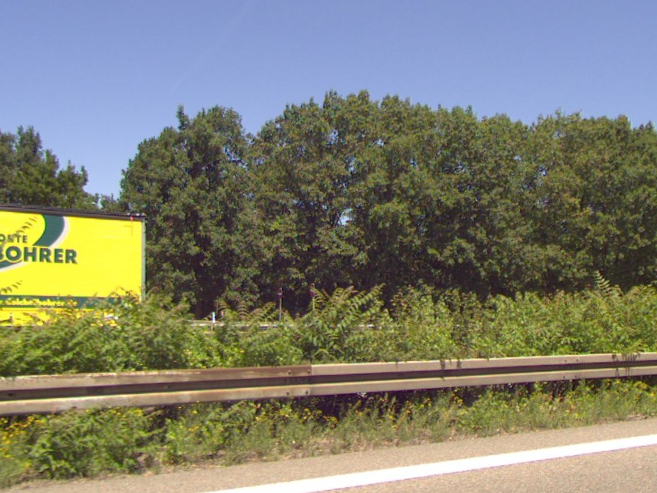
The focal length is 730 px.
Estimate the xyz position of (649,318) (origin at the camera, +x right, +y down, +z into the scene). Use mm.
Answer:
(4513, 982, 10460)

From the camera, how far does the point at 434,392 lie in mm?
8260

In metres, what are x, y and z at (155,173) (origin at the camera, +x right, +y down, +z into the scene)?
(-13.44, -5.40, 56.48)

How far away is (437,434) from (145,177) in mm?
50984

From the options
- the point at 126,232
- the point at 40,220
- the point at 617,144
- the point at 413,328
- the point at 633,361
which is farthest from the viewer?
the point at 617,144

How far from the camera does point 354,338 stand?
8.03 meters

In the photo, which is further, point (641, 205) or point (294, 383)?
point (641, 205)

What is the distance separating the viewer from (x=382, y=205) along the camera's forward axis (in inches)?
2130

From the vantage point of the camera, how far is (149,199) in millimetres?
55833

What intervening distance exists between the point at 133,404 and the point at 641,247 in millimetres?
61194

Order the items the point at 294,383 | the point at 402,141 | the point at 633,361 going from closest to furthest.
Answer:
the point at 294,383
the point at 633,361
the point at 402,141

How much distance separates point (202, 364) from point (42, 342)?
1.41m

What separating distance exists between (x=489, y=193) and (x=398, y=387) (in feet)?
166

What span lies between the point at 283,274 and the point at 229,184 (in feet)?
26.8

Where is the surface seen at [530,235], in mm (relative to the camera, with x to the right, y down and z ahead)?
(17764, -852, 65674)

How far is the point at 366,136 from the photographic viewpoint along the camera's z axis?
190 feet

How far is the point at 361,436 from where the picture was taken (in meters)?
7.21

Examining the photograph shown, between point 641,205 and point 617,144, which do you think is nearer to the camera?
point 641,205

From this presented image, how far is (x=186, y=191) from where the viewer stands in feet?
179

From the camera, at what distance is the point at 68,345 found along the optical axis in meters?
6.22

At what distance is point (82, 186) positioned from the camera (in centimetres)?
6003

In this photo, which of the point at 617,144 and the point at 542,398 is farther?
the point at 617,144

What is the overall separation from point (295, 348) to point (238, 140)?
57.1 metres
